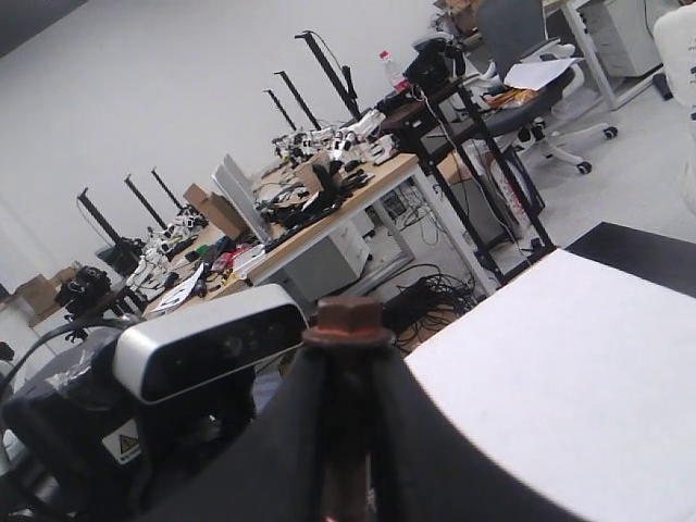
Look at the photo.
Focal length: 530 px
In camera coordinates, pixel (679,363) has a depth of 47.6 cm.
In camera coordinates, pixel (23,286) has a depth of 425.9 cm.
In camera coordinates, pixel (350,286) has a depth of 328.5 cm.
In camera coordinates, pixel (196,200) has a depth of 220.5 cm.
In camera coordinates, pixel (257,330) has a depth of 21.4 cm.
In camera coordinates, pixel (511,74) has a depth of 304.3 cm.
